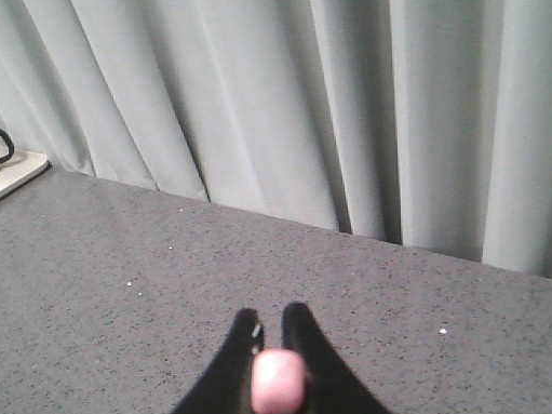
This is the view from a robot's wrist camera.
<question>Pixel [456, 391]: less than 91 cm from camera? Return JSON.</question>
<answer>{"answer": true}</answer>
<question>Pixel [189, 172]: less than 100 cm from camera? Return JSON.</question>
<answer>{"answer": true}</answer>
<question>Would you say pixel [458, 217] sits under 100 cm away from the camera? Return JSON.</question>
<answer>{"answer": true}</answer>
<question>Along the viewing direction, how far away is pixel [94, 238] (cm)? Return JSON.</question>
<answer>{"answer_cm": 73.5}</answer>
<question>If I'm looking through this camera, how far away is pixel [103, 272] (cm)? Return JSON.</question>
<answer>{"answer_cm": 66.3}</answer>
<question>depth from camera for pixel [537, 406]
Use cm. Return JSON.</question>
<answer>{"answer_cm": 40.5}</answer>
<question>How far is pixel [182, 205] from where the picture was taken (cm)? Return JSON.</question>
<answer>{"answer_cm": 75.9}</answer>
